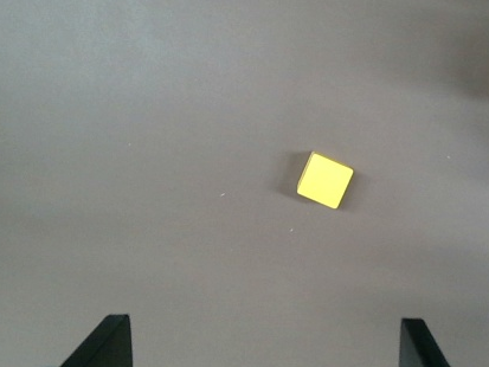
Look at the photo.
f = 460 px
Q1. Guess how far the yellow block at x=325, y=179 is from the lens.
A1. 20.7 inches

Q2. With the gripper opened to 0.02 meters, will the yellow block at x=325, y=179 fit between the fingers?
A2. No

